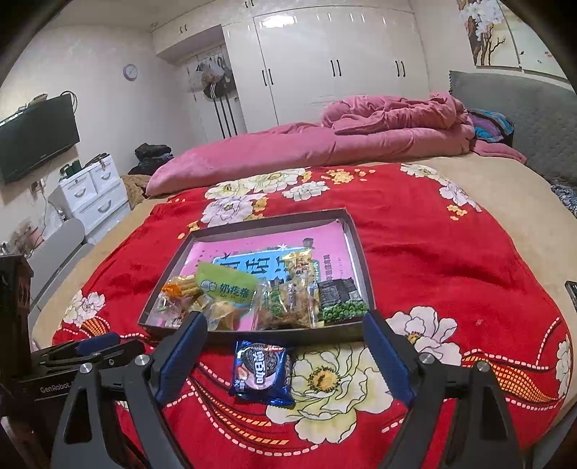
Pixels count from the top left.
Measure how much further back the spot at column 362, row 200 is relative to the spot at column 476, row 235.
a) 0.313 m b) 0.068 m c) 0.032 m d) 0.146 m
d)
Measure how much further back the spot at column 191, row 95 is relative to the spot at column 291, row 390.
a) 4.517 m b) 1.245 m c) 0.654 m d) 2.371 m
d)
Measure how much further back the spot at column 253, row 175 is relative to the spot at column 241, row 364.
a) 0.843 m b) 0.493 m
b)
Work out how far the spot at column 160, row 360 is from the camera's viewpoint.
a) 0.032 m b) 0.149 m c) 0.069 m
c)
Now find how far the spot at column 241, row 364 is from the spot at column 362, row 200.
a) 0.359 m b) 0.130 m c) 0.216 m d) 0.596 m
a)
